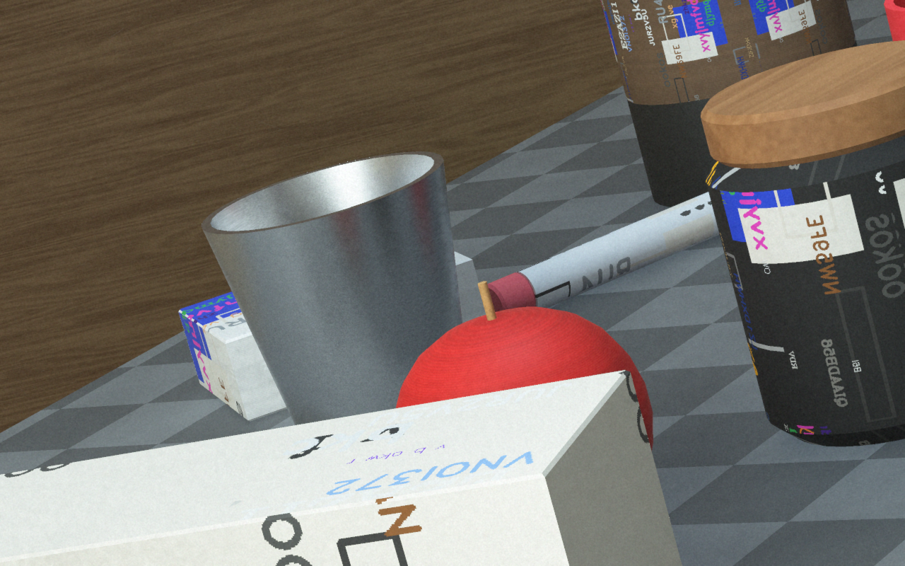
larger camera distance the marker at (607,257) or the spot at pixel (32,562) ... The marker at (607,257)
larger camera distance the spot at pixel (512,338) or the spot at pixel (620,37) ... The spot at pixel (620,37)
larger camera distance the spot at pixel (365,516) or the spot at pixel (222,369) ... The spot at pixel (222,369)
